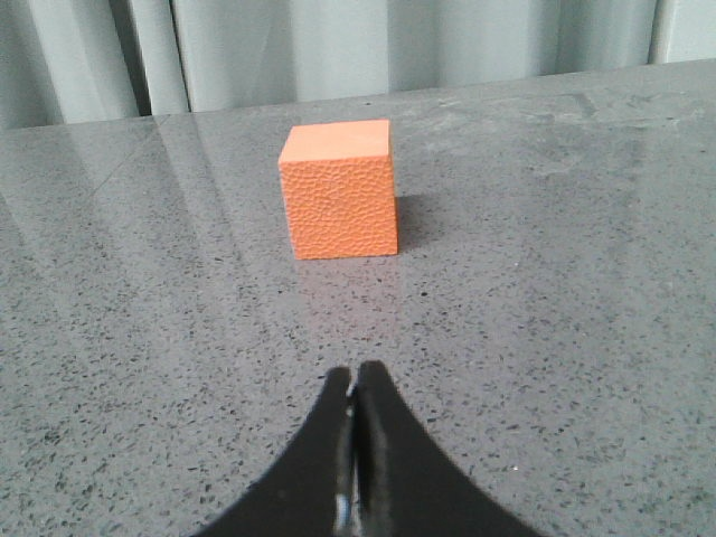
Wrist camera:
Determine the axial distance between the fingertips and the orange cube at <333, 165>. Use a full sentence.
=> For the fingertips to be even with the orange cube at <333, 165>, the arm must advance 18.2 cm.
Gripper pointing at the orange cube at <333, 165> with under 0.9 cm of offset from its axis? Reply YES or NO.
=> NO
